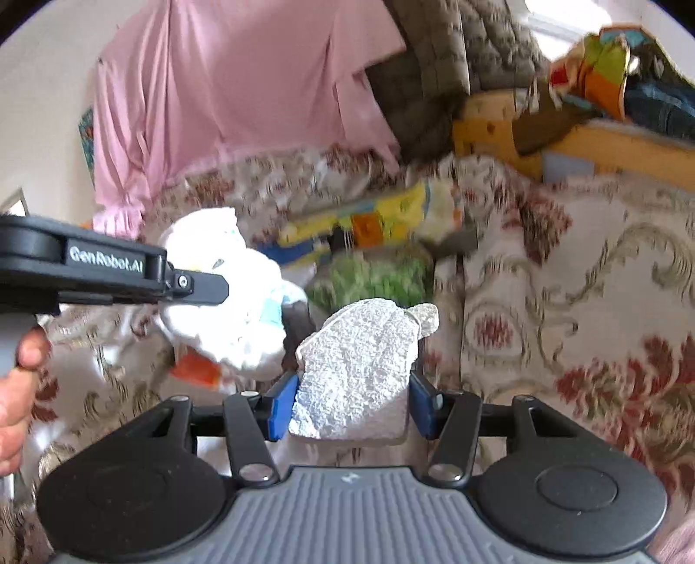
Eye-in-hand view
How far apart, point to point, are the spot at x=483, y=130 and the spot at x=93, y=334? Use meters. ~0.866 meters
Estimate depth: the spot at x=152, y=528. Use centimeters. Approximately 3.5 centimeters.
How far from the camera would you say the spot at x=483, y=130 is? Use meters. About 0.619 meters.
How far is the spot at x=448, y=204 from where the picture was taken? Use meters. It's 0.423 meters away.
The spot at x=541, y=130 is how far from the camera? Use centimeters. It's about 43.5 centimeters away.
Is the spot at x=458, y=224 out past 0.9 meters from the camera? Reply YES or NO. NO
